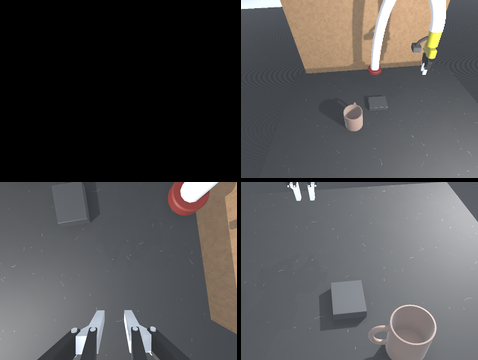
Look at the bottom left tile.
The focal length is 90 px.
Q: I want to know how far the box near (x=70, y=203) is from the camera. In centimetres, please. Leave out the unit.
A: 22.3
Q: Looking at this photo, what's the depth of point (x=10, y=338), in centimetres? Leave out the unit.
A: 26.1
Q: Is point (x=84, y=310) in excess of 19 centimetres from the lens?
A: yes
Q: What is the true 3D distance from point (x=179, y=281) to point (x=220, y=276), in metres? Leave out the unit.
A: 0.313
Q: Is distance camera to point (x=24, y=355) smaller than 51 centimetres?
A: yes
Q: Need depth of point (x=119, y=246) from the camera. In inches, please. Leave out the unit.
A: 9.7
